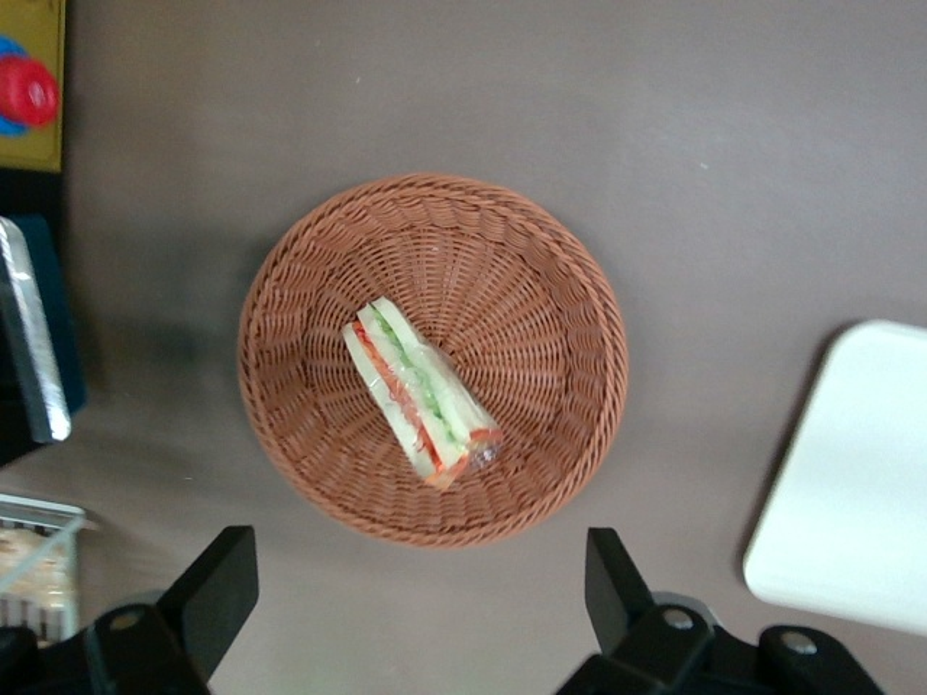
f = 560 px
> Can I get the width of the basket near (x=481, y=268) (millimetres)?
I'd put it at 288 mm.
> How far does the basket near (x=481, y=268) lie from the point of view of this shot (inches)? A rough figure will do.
Roughly 17 in from the viewpoint.
